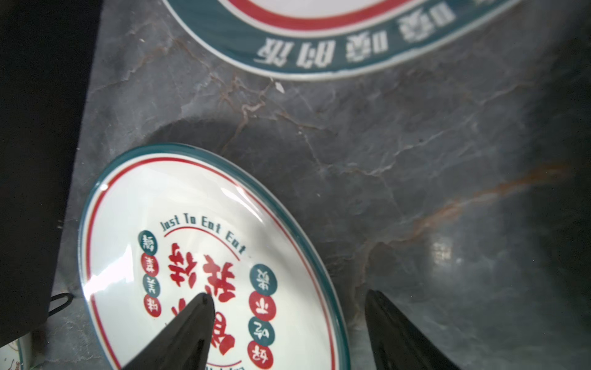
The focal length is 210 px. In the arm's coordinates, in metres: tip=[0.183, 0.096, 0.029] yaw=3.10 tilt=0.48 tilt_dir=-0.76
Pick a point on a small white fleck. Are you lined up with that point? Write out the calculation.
Small white fleck: pixel (278, 86)
Going straight down, the gripper lands at: (304, 277)
Gap right in the picture ~ -0.017 m
Gap up in the picture ~ 0.095 m
Picture right, in the arm's axes = (cos(yaw), sin(yaw)) = (cos(3.10), sin(3.10)) = (-0.999, 0.042)
Picture up, in the arm's axes = (-sin(yaw), cos(yaw)) = (-0.042, -0.999)
Move = gap right * picture right + gap up * picture up = -0.017 * (-0.999, 0.042) + 0.095 * (-0.042, -0.999) = (0.013, -0.096) m
New position = tip + move = (0.183, 0.096) + (0.013, -0.096) = (0.196, 0.000) m
Distance to move = sqrt(0.013**2 + (-0.096)**2) = 0.097 m
Lined up (within 0.02 m)? 0.097 >= 0.02, so no
